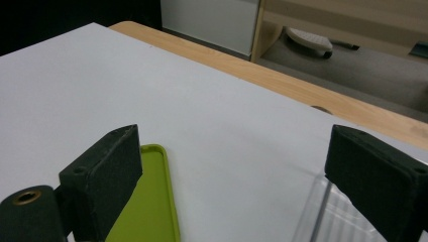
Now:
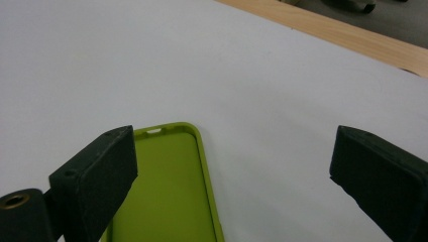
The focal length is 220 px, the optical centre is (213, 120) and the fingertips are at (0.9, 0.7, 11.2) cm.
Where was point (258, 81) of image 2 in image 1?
[211, 115]
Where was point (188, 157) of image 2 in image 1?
[157, 168]
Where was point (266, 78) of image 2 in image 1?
[217, 113]
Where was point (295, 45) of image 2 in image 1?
[240, 90]
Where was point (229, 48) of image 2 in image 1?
[192, 93]
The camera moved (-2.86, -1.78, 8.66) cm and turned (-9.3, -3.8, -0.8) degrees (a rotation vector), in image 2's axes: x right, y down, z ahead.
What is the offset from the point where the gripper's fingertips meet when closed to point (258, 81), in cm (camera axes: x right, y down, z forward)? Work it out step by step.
Same point in image 1: (211, 115)
Lens distortion: small
Without the rotation = (211, 115) rotated by (9.3, 3.8, 0.8) degrees = (226, 79)
Disparity in x = 226 - 258 = -32 px
Pixels from centre = 226 - 213 = 13 px
Depth = (focal length * move right - pixels from centre * move ahead) / disparity = (220 * (-2.86) - 13 * 8.66) / (-32) = (-629.2 - 112.58) / (-32) = -741.78 / (-32) = 23.2 cm
Right of the camera = (x - centre x) * depth / focal length = (258 - 213) * 23.2 / 220 = 4.7 cm
Down from the camera = (y - centre y) * depth / focal length = (81 - 120) * 23.2 / 220 = -4.1 cm
Offset = (right, down, depth) - fingertips = (4.7, -4.1, 23.2) - (0.9, 0.7, 11.2) = (3.8, -4.8, 12.0) cm
Between the fingers? no
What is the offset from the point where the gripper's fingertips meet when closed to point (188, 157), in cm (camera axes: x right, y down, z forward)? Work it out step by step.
Same point in image 1: (157, 168)
Lens distortion: small
Without the rotation = (157, 168) rotated by (9.3, 3.8, 0.8) degrees = (173, 130)
Disparity in y = 130 - 157 = -27 px
Pixels from centre = 130 - 120 = 10 px
Depth = (focal length * move down - pixels from centre * move ahead) / disparity = (220 * (-1.78) - 10 * 8.66) / (-27) = (-391.6 - 86.6) / (-27) = -478.2 / (-27) = 17.7 cm
Right of the camera = (x - centre x) * depth / focal length = (188 - 213) * 17.7 / 220 = -2.0 cm
Down from the camera = (y - centre y) * depth / focal length = (157 - 120) * 17.7 / 220 = 3.0 cm
Offset = (right, down, depth) - fingertips = (-2.0, 3.0, 17.7) - (0.9, 0.7, 11.2) = (-2.9, 2.3, 6.5) cm
Between the fingers? no
